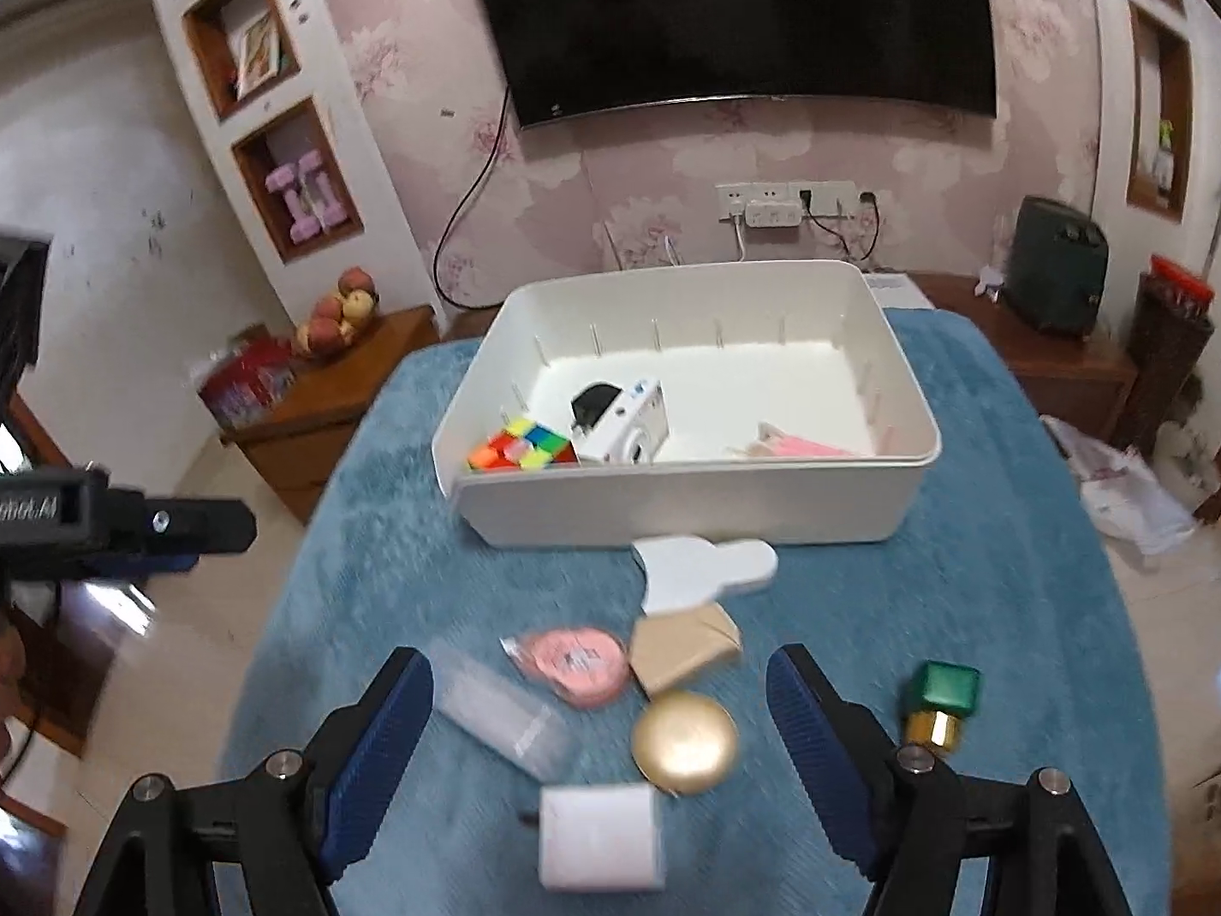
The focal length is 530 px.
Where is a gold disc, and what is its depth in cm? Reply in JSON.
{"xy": [683, 738], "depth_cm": 24.0}
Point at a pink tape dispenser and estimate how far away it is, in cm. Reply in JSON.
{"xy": [572, 662], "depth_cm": 28.1}
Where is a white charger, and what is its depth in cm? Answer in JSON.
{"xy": [602, 835], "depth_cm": 20.5}
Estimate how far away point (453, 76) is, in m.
0.823
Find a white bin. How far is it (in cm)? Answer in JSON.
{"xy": [697, 507], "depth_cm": 29.9}
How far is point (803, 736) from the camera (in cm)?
9.0
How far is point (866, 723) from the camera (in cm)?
7.9
